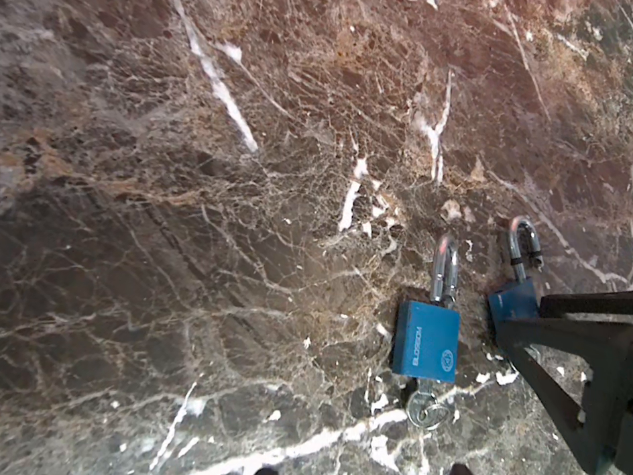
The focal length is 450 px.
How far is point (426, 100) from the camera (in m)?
0.27
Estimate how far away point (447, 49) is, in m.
0.28
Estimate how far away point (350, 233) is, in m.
0.22
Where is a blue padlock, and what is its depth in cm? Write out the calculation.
Position in the image: (425, 350)
Endpoints: (422, 380), (436, 244)
Size in the image = sqrt((436 - 422)**2 + (380 - 244)**2) = 137 px
Real size ~ 7.1 cm
Depth = focal length * real size / size in the image = 450 * 7.1 / 137 = 23.3 cm
